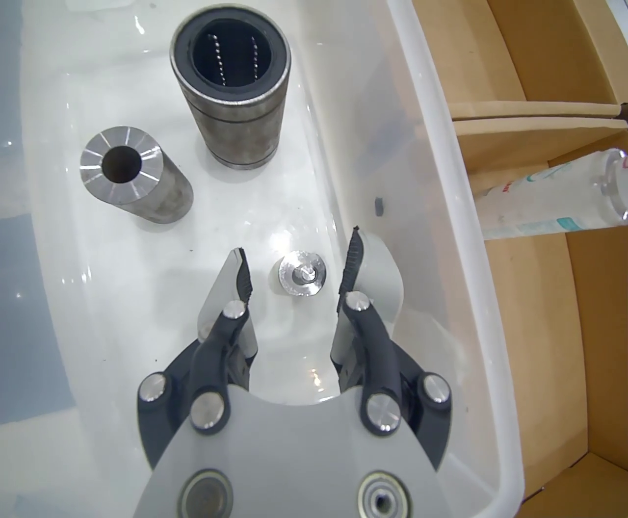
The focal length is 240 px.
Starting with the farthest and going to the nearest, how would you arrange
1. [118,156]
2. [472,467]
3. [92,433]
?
[92,433], [118,156], [472,467]

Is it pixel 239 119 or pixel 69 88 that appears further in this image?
pixel 69 88

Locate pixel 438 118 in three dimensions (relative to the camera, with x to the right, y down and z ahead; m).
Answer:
(0.047, -0.046, 0.081)

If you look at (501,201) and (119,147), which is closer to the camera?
(119,147)

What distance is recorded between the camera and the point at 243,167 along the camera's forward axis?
159 millimetres

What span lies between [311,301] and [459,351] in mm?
97

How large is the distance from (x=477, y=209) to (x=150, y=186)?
20.9 cm

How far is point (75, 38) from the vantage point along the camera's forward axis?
0.441 feet

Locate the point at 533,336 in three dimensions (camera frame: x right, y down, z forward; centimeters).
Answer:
(20.2, 7.8, 19.1)

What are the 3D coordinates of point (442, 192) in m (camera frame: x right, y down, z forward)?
(0.048, -0.020, 0.081)

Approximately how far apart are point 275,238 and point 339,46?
11.9 centimetres

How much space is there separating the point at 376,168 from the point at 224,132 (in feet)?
0.26

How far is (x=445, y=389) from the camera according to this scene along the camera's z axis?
0.07 m

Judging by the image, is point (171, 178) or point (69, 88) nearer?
point (171, 178)

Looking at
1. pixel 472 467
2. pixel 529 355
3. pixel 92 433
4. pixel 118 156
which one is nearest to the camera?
pixel 472 467

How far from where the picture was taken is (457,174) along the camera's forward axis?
0.08 meters

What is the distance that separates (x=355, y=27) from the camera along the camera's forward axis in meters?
0.10

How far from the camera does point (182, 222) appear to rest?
15.6 centimetres

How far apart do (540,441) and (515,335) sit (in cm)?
11.1

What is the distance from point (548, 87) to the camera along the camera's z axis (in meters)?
0.19

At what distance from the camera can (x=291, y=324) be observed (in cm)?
16.4

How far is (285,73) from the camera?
10.0 cm

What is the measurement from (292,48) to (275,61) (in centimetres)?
10.1
